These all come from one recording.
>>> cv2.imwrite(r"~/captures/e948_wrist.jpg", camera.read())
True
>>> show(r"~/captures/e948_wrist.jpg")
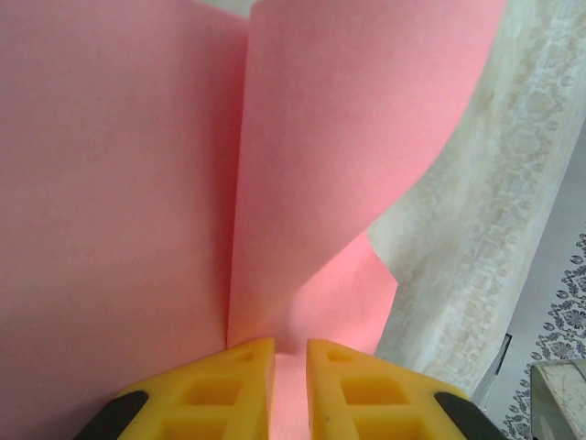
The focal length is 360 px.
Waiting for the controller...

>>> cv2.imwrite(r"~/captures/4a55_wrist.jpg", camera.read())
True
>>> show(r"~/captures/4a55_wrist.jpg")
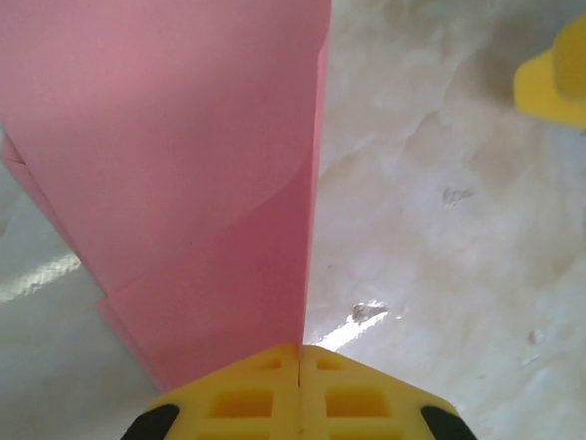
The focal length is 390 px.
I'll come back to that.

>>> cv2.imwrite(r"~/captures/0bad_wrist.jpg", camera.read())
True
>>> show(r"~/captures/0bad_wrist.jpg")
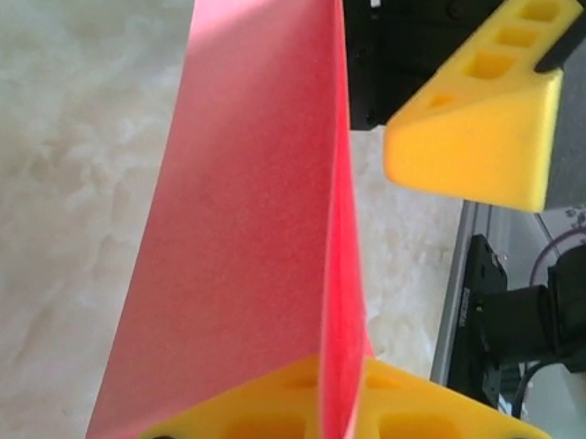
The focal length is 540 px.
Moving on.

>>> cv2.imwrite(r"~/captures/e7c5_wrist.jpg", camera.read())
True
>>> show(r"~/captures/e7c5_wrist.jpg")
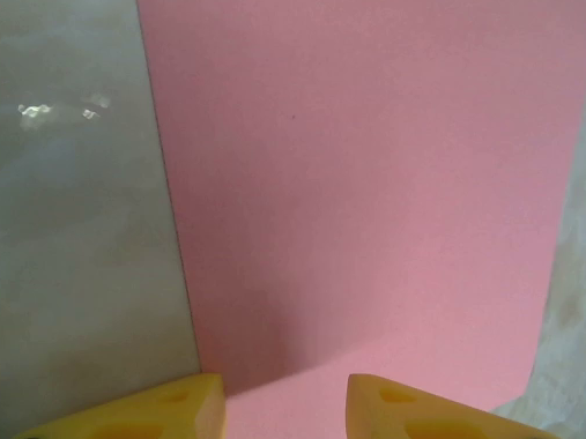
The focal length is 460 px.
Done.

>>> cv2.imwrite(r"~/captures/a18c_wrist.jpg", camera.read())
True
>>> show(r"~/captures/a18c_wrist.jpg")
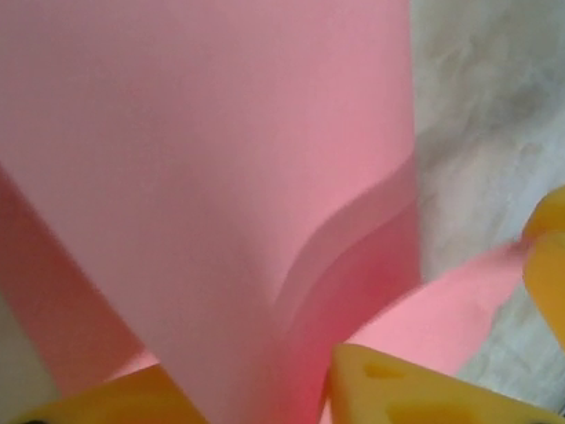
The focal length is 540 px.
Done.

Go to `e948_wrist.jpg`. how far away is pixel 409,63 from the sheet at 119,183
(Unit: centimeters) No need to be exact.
5 centimetres
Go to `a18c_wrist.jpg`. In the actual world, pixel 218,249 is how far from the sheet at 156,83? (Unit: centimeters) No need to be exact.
3 centimetres
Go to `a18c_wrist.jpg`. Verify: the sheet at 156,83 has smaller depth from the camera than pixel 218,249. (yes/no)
Yes
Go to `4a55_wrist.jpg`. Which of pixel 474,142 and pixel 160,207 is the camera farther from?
Pixel 474,142
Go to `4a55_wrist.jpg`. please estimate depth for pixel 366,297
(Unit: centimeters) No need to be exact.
13 centimetres
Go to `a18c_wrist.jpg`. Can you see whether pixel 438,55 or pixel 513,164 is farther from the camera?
Pixel 513,164
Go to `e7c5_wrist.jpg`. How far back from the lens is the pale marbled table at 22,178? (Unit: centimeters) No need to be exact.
6 centimetres
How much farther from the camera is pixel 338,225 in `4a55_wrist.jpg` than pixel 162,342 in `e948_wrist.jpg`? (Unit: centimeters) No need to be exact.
6 centimetres
